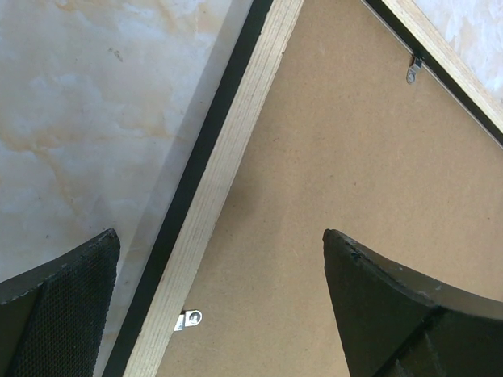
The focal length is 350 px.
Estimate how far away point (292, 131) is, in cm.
19.1
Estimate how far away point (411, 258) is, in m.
0.253
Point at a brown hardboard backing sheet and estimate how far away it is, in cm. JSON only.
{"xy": [373, 163], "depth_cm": 22.4}
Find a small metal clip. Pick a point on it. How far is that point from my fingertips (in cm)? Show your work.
Where the fingertips would meet: pixel (221, 239), depth ≈ 14.9 cm
Small metal clip: pixel (416, 62), depth ≈ 22.0 cm
Forward = object depth - fingertip depth = 22.0 - 14.9 = 7.1 cm
Right of the fingertips ≈ 12.4 cm
Down from the fingertips ≈ -10.3 cm
Total distance = sqrt(forward^2 + right^2 + down^2) = sqrt(7.1^2 + 12.4^2 + (-10.3)^2) = 17.6 cm
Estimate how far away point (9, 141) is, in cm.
13.0
